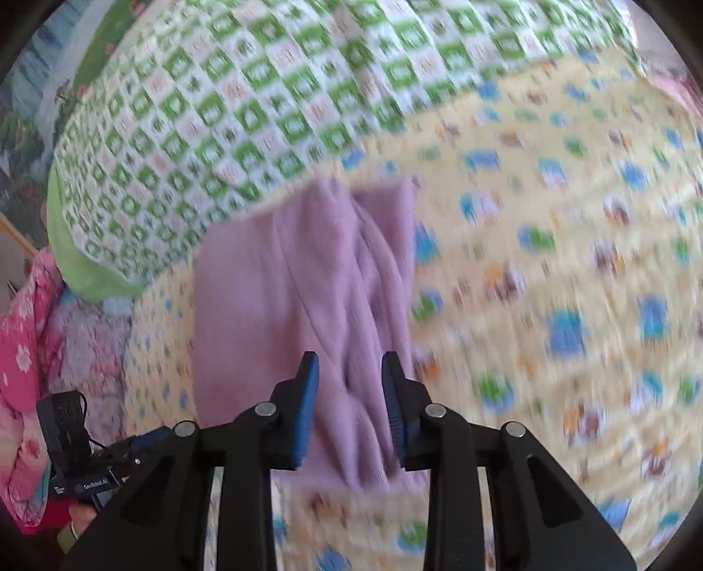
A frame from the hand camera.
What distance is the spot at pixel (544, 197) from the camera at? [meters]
Somewhere near 0.171 meters.
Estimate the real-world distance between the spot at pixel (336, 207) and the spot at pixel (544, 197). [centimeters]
Somewhere around 17.9 centimeters.
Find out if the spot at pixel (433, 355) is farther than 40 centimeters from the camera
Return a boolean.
False
